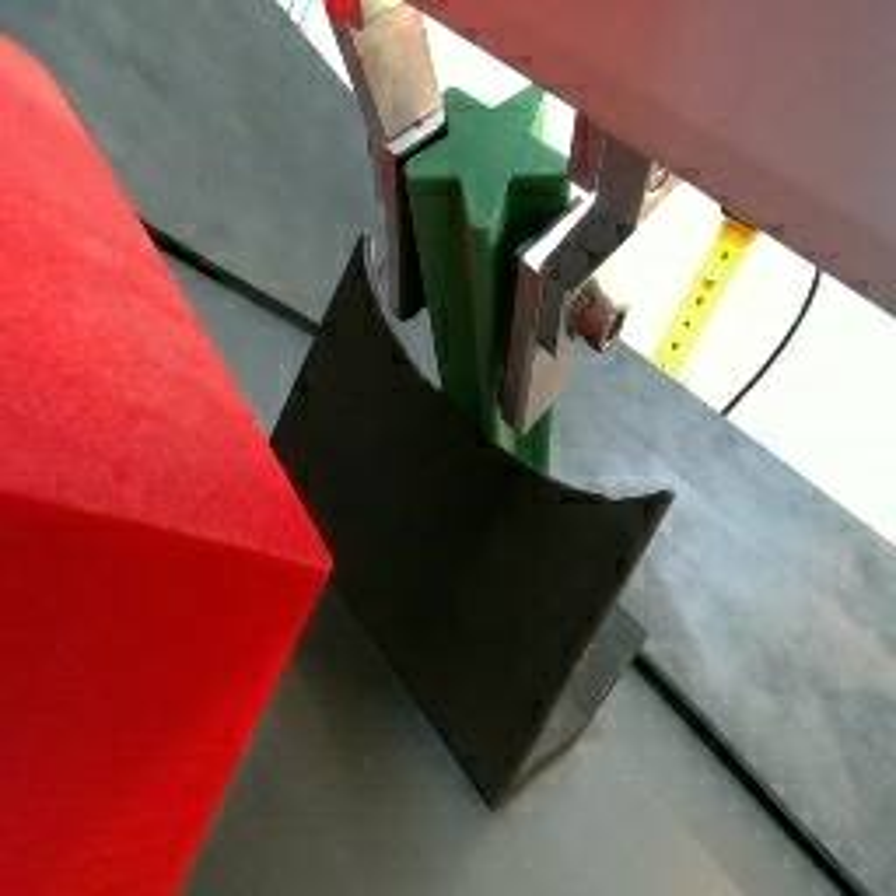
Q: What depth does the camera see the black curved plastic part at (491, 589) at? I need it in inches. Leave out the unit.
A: 5.9
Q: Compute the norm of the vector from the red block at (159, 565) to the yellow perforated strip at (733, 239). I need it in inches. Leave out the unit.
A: 23.3
